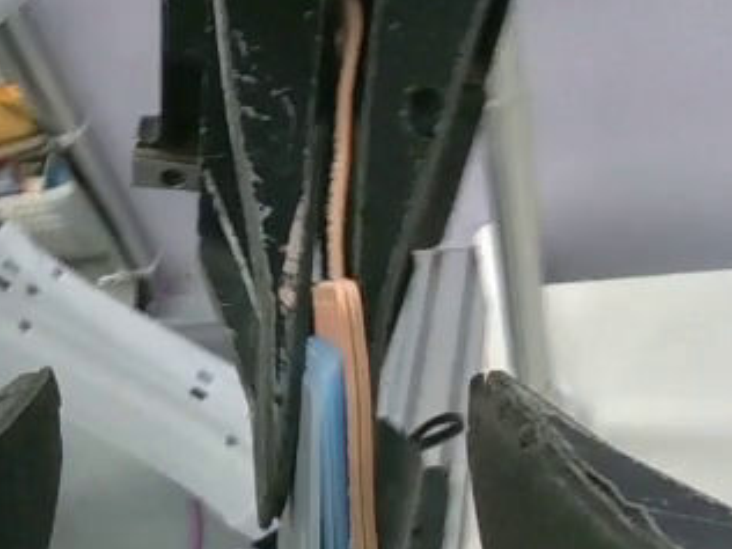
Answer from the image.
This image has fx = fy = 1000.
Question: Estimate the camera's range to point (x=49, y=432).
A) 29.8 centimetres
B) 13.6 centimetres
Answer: B

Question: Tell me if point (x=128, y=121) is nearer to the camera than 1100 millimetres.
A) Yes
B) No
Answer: A

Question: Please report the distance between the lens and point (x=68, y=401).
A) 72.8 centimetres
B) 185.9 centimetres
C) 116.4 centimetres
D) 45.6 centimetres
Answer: D

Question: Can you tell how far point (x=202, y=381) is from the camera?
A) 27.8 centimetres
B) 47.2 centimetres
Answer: B

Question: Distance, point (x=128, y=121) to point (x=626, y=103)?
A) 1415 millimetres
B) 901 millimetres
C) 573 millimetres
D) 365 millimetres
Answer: D

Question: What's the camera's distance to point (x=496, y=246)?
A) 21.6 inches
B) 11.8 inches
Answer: A

